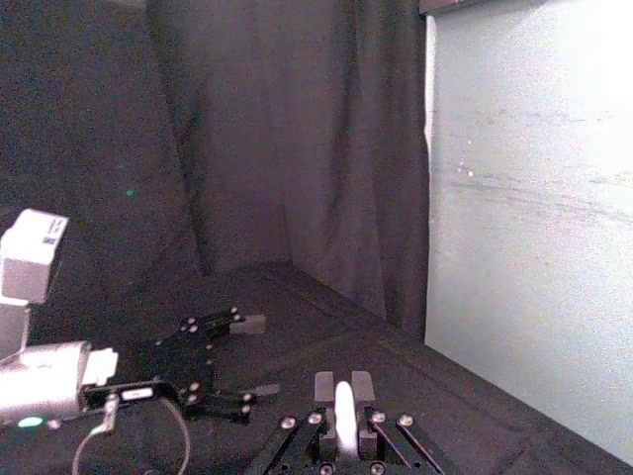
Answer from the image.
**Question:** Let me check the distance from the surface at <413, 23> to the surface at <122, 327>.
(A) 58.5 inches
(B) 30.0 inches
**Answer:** (B)

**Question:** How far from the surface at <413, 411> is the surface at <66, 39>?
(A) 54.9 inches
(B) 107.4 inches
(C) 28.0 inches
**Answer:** (C)

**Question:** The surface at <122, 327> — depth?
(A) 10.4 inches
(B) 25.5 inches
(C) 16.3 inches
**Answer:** (B)

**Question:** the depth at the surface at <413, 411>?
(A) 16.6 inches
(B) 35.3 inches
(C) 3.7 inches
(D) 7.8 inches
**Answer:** (A)

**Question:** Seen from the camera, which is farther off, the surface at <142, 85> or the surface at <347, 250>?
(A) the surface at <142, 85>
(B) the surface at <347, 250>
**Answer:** (B)

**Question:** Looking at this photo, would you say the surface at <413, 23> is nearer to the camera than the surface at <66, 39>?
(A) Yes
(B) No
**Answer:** (B)

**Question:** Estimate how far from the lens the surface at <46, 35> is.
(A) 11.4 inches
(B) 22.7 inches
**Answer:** (B)

